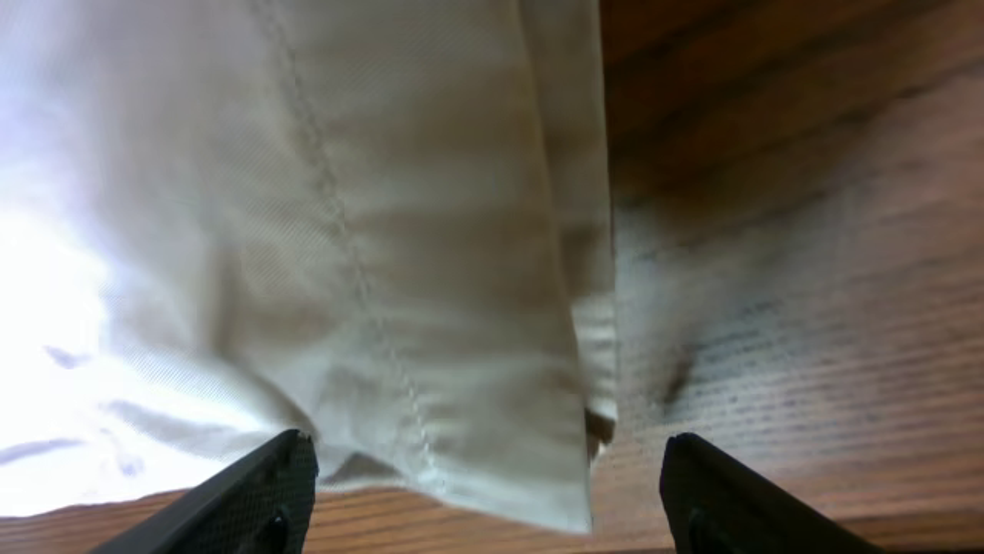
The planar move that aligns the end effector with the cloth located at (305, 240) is 2.4 cm left and 4.7 cm up.
